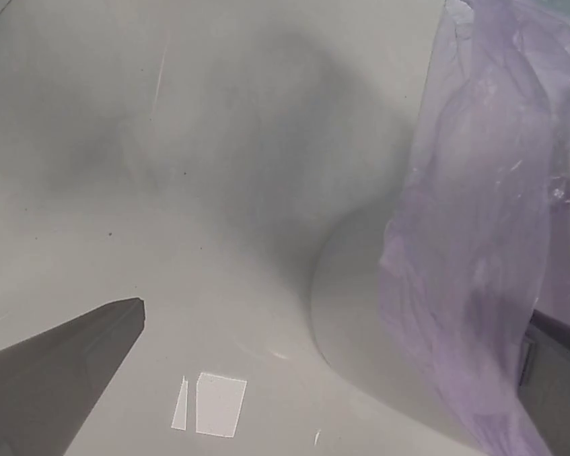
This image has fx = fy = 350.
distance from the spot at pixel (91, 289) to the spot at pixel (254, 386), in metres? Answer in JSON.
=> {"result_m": 0.145}
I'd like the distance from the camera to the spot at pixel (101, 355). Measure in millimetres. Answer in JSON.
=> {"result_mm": 85}
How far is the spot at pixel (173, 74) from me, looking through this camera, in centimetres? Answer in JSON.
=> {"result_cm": 29.0}
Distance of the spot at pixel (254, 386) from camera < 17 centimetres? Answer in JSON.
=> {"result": false}
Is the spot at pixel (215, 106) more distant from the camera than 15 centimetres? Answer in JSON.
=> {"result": true}
